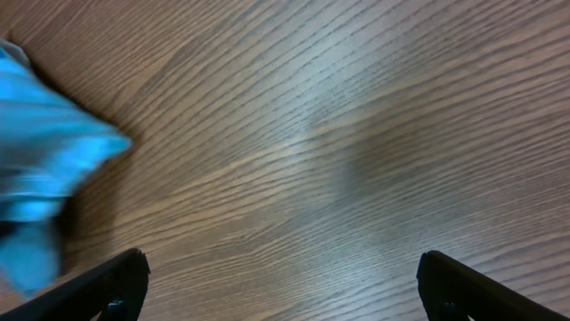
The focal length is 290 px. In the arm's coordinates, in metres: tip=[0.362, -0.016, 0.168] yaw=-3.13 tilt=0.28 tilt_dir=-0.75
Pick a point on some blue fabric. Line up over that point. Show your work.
Blue fabric: at (58, 143)
Spot straight below the gripper: (323, 153)
Gap right in the image ≈ -0.269 m
Gap up in the image ≈ 0.003 m
Image right, in the arm's axes = (cos(yaw), sin(yaw)) = (cos(-3.13), sin(-3.13)) = (-1.000, -0.012)
Image up, in the arm's axes = (-sin(yaw), cos(yaw)) = (0.012, -1.000)
Move = gap right × image right + gap up × image up = -0.269 × (-1.000, -0.012) + 0.003 × (0.012, -1.000) = (0.269, 0.000) m
Goal = tip + move = (0.362, -0.016) + (0.269, 0.000) = (0.631, -0.016) m
Distance to move = √(0.269² + 0.000²) = 0.269 m
Already lined up (within 0.02 m)? 0.269 ≥ 0.02, so no
